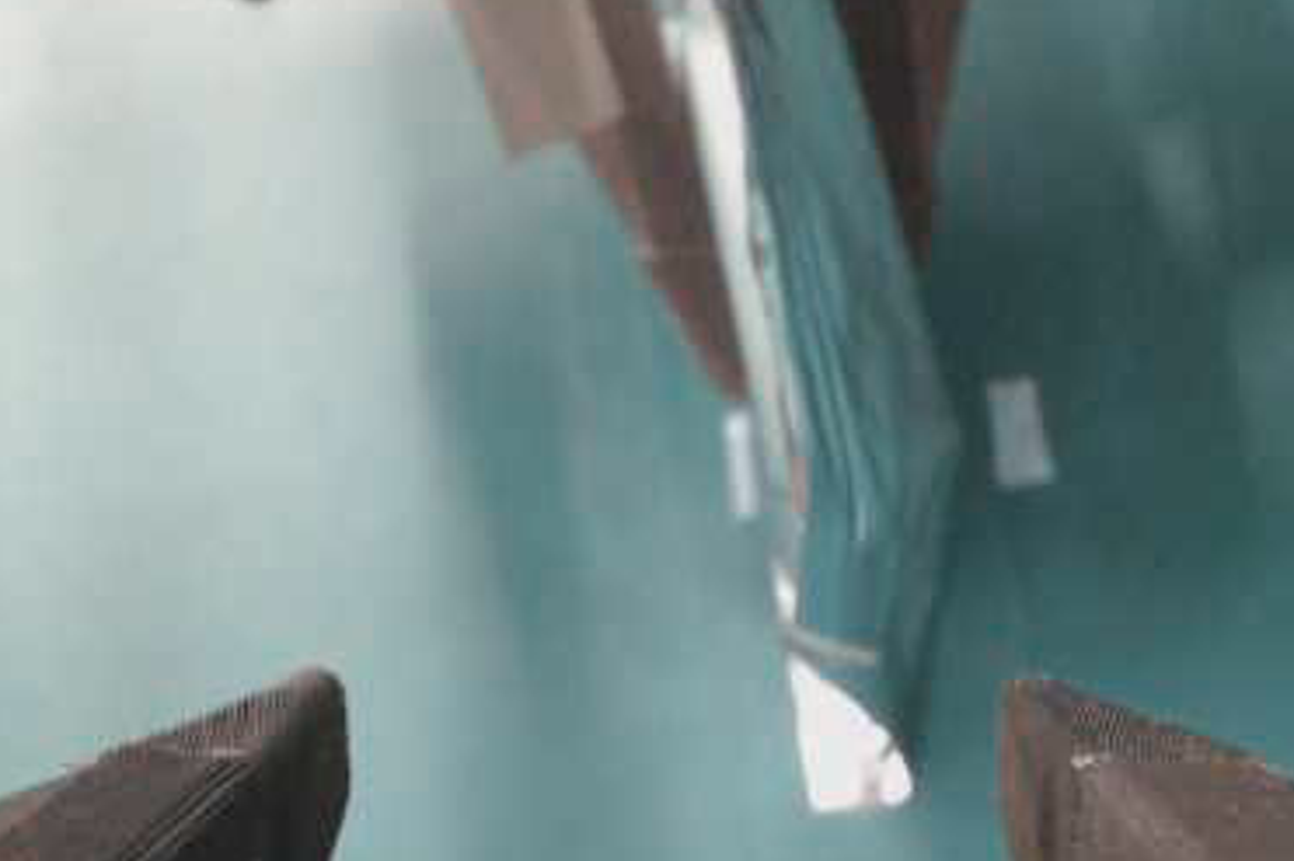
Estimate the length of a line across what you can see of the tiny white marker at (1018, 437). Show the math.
Physical size ≈ 2.0 cm
Edge pixels: (1008, 377), (1027, 490)
Size in the image = √((1027 - 1008)² + (490 - 377)²) = 115 px
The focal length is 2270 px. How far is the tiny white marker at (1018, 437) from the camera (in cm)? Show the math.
Distance from the camera = focal length × physical size / size in the image = 2270 × 2.0 / 115 = 39.5 cm
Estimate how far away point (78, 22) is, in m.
0.420
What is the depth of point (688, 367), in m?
0.392
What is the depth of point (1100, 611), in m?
0.376
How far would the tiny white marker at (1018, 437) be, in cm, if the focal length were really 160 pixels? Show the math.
Distance from the camera = focal length × physical size / size in the image = 160 × 2.0 / 115 = 2.8 cm
